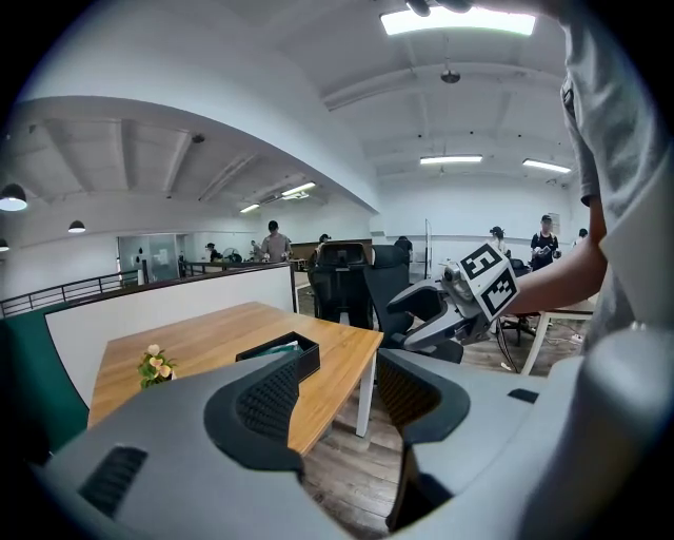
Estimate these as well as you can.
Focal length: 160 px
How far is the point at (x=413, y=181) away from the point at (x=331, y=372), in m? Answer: 4.720 m
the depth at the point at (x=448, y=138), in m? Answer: 2.268 m
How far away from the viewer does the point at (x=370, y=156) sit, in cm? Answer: 325.3 cm
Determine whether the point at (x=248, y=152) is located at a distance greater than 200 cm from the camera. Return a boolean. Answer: true
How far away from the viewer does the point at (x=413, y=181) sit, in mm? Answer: 3702 mm
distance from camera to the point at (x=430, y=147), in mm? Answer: 2611 mm
